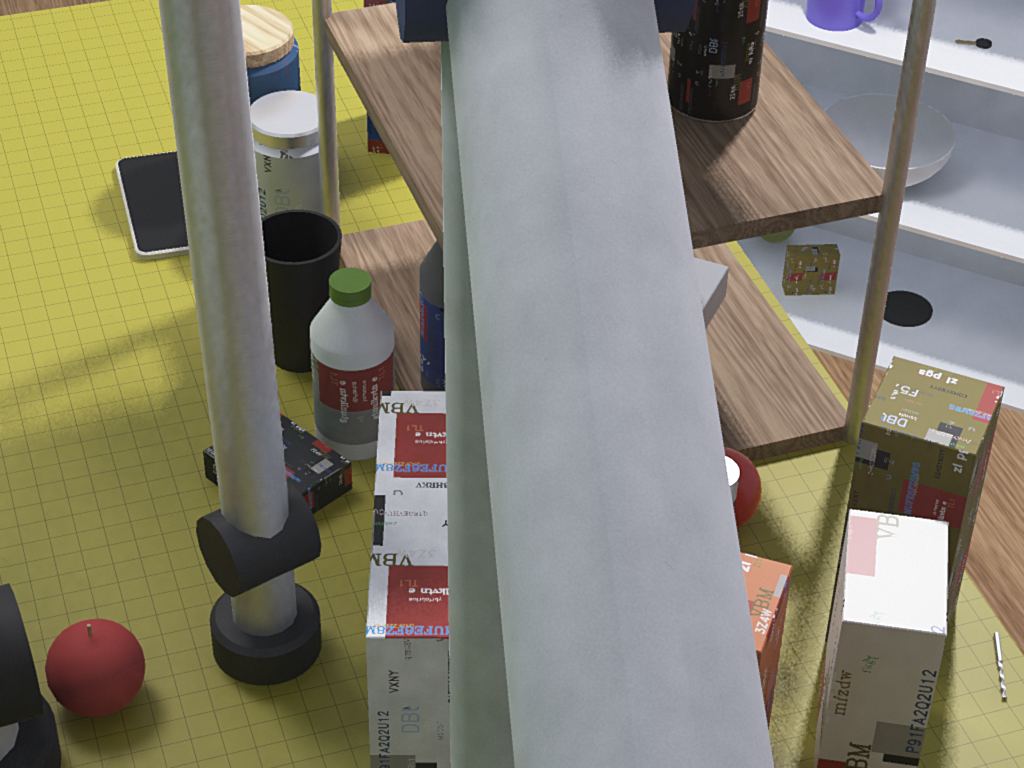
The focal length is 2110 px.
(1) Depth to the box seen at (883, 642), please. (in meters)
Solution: 1.23 metres
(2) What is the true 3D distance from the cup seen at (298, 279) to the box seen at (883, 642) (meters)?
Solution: 0.56 metres
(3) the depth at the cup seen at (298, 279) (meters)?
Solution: 1.57 metres
